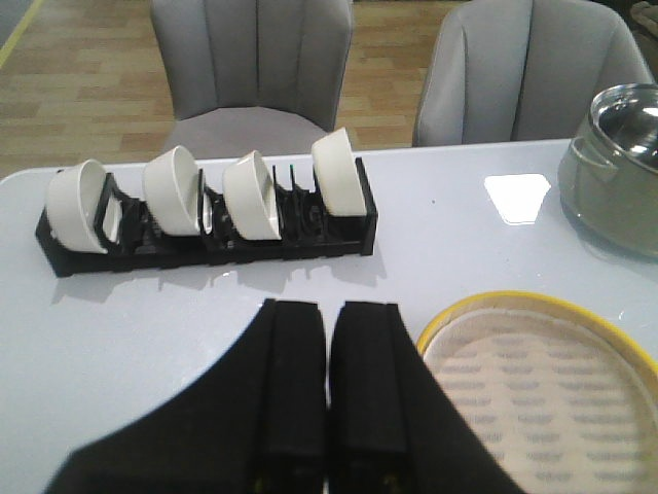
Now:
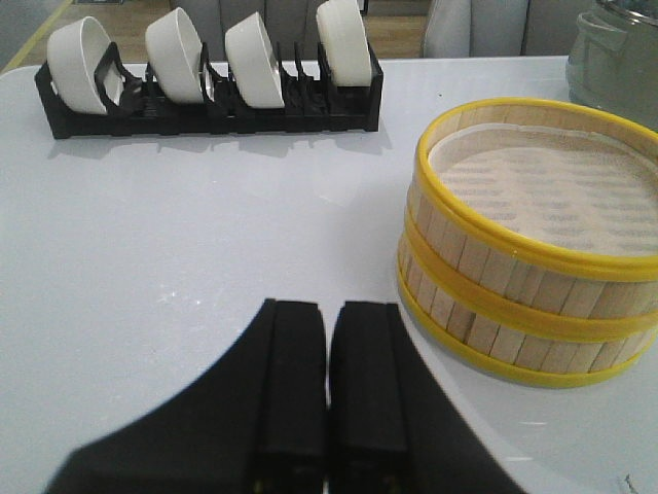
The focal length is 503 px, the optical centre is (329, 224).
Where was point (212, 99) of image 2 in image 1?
[209, 227]
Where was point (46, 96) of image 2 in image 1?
[46, 241]
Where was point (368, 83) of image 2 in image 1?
[362, 215]
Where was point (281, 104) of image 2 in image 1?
[277, 236]
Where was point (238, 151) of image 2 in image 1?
[236, 286]
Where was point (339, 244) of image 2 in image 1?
hidden
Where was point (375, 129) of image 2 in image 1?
[370, 253]
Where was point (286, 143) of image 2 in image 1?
[283, 273]
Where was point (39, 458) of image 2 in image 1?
out of view
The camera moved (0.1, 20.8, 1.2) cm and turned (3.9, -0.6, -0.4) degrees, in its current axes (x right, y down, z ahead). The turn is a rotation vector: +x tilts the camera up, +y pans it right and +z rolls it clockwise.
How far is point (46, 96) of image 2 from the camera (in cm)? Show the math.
In image 1: (46, 241)
Lens distortion: small
Without the rotation = (46, 241) rotated by (-3.9, 0.6, 0.4) degrees = (51, 273)
Disparity in y = 273 - 96 = 177 px
Pixels from centre = 273 - 224 = 49 px
Depth = (focal length · move down - pixels from centre · move ahead) / disparity = (503 · 20.8 - 49 · 1.2) / 177 = (10462.4 - 58.8) / 177 = 10403.6 / 177 = 58.8 cm
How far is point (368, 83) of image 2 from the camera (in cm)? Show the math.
In image 1: (362, 215)
Lens distortion: small
Without the rotation = (362, 215) rotated by (-3.9, 0.6, 0.4) degrees = (367, 250)
Disparity in y = 250 - 83 = 167 px
Pixels from centre = 250 - 224 = 26 px
Depth = (focal length · move down - pixels from centre · move ahead) / disparity = (503 · 20.8 - 26 · 1.2) / 167 = (10462.4 - 31.2) / 167 = 10431.2 / 167 = 62.5 cm
